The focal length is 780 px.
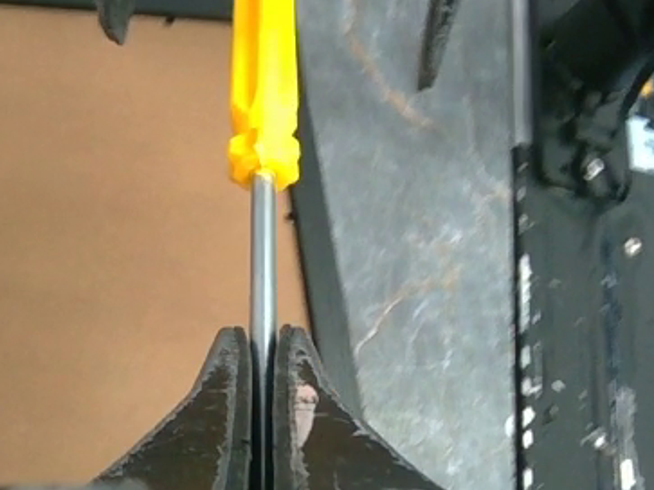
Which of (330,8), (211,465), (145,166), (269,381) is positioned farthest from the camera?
(330,8)

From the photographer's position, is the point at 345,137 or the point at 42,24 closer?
the point at 42,24

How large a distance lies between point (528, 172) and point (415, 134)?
78mm

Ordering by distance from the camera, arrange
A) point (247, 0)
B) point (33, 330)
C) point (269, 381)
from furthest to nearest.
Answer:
point (33, 330) → point (247, 0) → point (269, 381)

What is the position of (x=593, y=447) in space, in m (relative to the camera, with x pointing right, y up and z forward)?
(0.147, -0.112, 0.440)

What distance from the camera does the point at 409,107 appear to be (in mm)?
481

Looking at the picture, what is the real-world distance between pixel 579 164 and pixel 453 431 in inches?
7.67

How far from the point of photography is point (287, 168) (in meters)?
0.17

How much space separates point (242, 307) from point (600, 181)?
0.851 ft

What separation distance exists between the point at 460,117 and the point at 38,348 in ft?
0.96

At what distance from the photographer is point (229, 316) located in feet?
1.22

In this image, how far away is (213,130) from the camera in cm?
40.2

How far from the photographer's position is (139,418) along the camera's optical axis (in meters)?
0.34

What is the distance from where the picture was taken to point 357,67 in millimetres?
477

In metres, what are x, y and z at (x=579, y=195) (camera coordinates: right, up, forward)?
(0.158, 0.031, 0.503)

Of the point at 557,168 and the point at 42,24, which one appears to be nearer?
the point at 42,24

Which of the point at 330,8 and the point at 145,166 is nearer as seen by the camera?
the point at 145,166

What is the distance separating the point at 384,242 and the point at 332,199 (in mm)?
38

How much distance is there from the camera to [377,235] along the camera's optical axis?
439 mm

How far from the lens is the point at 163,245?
369 millimetres

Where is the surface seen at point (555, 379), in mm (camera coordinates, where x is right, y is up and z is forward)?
(128, -76, 449)

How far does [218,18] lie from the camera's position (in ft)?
1.40

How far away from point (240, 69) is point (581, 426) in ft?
1.10
